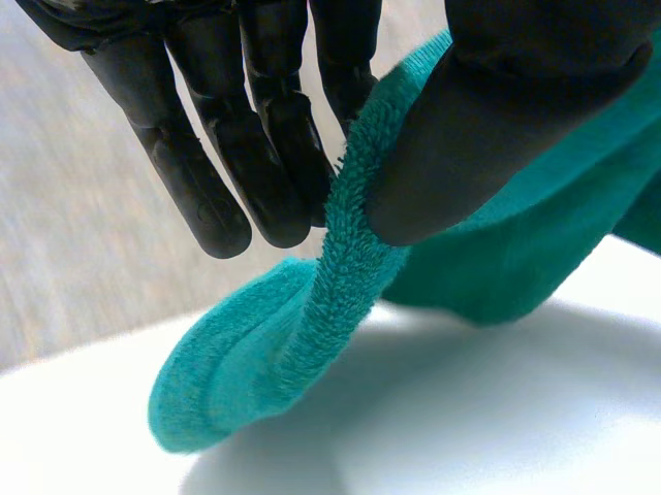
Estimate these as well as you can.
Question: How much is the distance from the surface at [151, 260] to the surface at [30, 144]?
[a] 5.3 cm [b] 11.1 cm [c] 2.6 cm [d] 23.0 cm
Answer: [d]

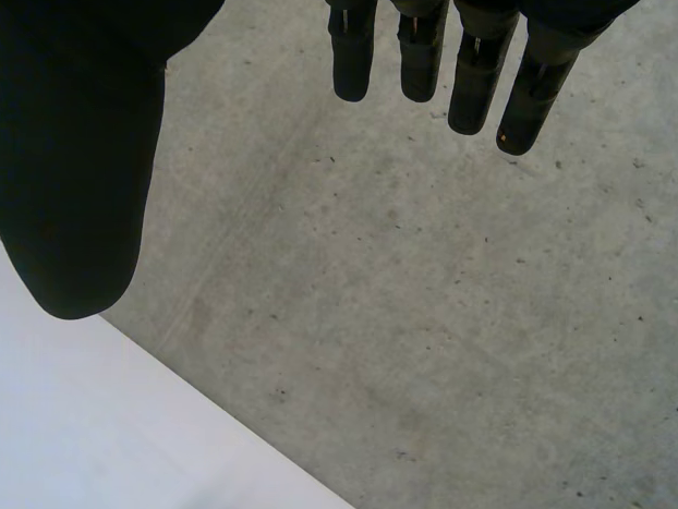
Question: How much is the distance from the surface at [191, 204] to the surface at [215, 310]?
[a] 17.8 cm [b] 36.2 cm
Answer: [a]

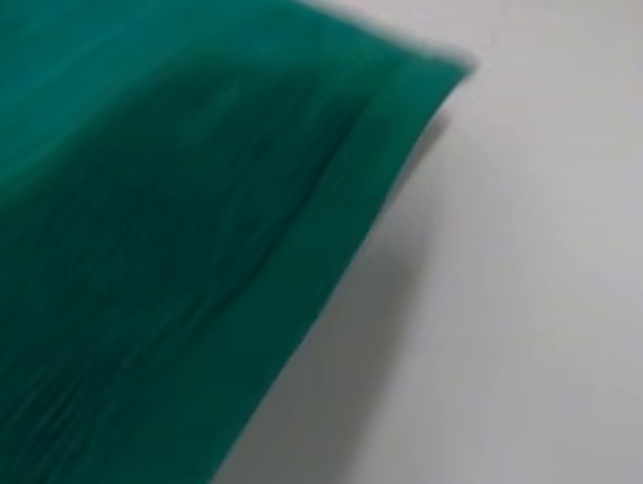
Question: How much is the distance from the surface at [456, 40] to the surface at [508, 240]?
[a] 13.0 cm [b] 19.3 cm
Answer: [a]

